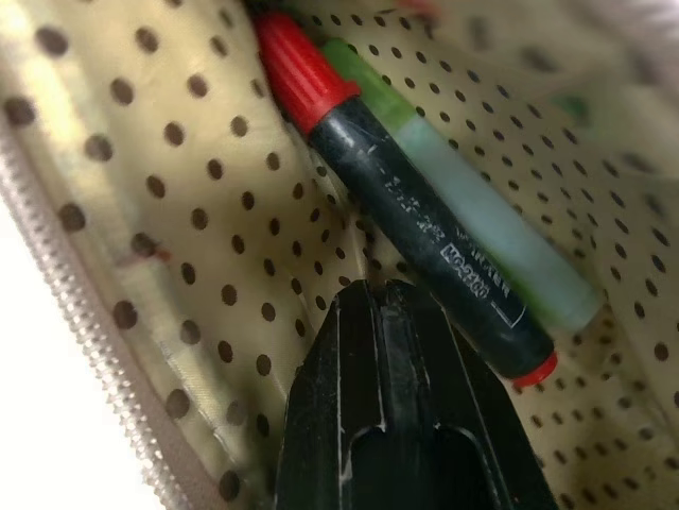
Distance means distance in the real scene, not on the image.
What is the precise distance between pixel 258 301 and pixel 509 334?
0.062 meters

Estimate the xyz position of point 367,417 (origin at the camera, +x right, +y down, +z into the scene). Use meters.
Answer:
(0.005, 0.023, 0.059)

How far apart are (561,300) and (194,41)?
0.106 m

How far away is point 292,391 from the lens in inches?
2.52

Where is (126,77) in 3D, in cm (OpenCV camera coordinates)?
(-3.4, -2.9, 6.6)

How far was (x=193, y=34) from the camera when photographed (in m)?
0.078

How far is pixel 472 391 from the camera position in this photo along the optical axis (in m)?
0.063

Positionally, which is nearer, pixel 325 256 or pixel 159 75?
pixel 159 75

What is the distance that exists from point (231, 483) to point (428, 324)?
0.135ft

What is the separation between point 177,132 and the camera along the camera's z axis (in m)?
0.074

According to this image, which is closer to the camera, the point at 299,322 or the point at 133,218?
the point at 133,218

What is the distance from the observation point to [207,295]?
72 mm

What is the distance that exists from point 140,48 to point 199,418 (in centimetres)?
6.1

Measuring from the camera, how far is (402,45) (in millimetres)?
108

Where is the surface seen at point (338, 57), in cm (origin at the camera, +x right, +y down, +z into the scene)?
(0.1, -5.2, 11.0)

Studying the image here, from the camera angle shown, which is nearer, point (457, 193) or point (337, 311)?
point (337, 311)

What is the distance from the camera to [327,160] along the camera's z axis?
10.1 cm

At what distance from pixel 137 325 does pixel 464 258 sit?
0.237 ft

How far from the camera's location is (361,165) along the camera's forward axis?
9.7 cm

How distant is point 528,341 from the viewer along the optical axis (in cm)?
10.4

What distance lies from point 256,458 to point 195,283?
3.1 centimetres
